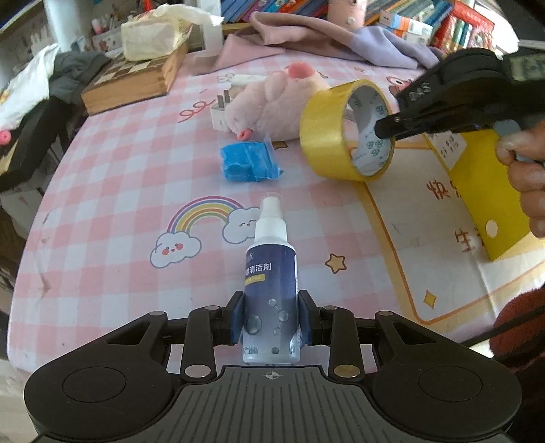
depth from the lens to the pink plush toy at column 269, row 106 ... 21 centimetres
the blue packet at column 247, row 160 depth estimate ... 21 centimetres
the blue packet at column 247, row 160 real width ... 5 centimetres
